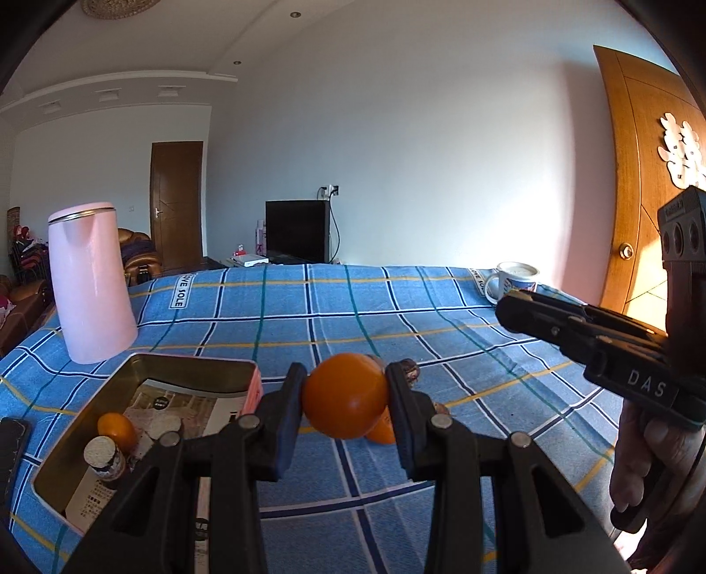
Starting from the middle of the photo, should the arm slide left or right to touch the printed mug?
A) right
B) left
Answer: A
The gripper is over the printed mug and must go to the orange at 344,395. Which way across the image should it move, left or right?
A) right
B) left
Answer: B
To touch the printed mug, would the camera have to travel farther than the orange at 344,395 is from it?
A) no
B) yes
Answer: B
If y counts upward from the bottom of the image, does max(y of the printed mug, y of the orange at 344,395) equal the y of the printed mug?
A) no
B) yes
Answer: B
